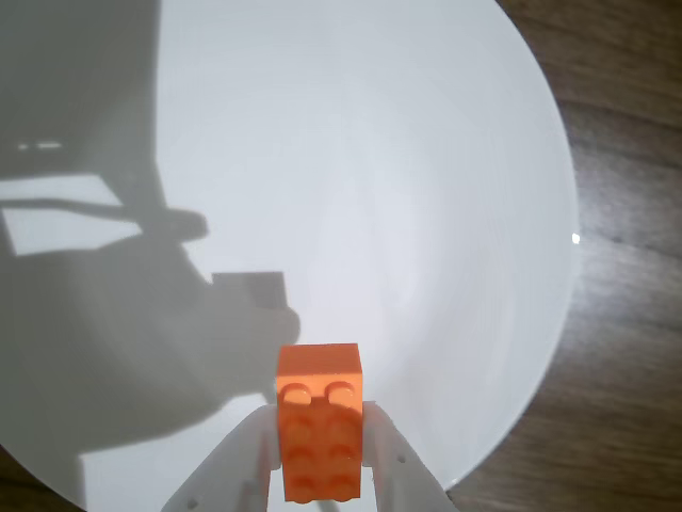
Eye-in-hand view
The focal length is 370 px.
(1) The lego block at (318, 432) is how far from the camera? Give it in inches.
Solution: The distance from the camera to the lego block at (318, 432) is 3.3 in.
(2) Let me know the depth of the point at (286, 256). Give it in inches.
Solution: Along the camera's viewing axis, the point at (286, 256) is 4.7 in out.
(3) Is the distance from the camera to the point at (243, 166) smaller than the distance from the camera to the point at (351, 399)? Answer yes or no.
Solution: No
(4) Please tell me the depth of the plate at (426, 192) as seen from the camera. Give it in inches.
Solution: The plate at (426, 192) has a depth from the camera of 4.3 in.
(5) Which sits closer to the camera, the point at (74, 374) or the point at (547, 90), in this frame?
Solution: Weighing the point at (74, 374) against the point at (547, 90) for camera distance, the nearer is the point at (547, 90).
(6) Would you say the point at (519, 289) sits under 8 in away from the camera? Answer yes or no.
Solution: Yes
